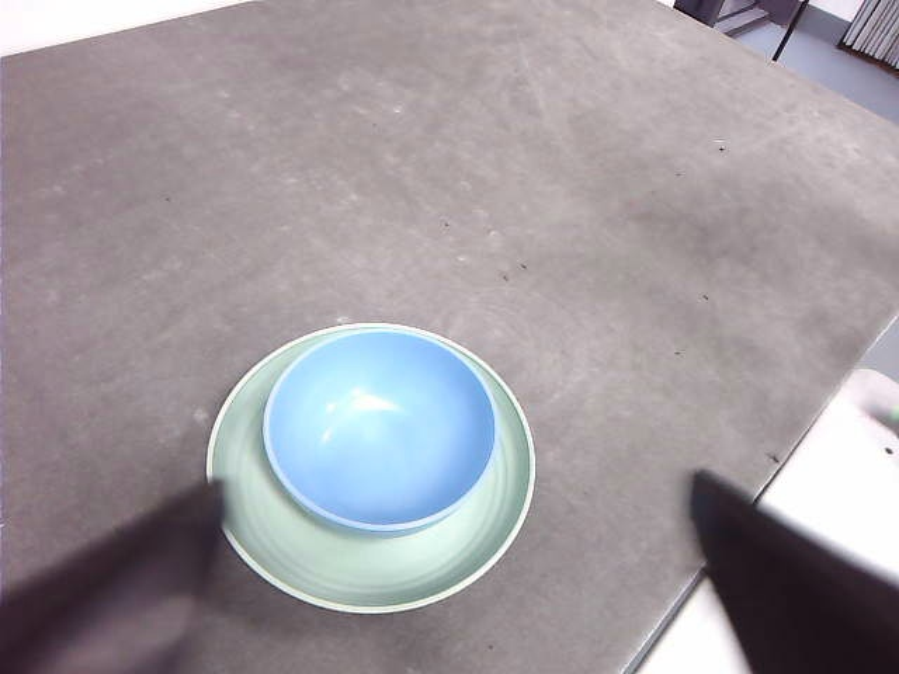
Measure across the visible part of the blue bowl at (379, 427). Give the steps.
Real span ≈ 13.1 cm
Edges: (296, 360), (461, 499)
Apparent span = √((461 − 296)² + (499 − 360)²) = 216 px
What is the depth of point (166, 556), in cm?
10.1
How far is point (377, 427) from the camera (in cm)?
43.9
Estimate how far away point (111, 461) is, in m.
0.392
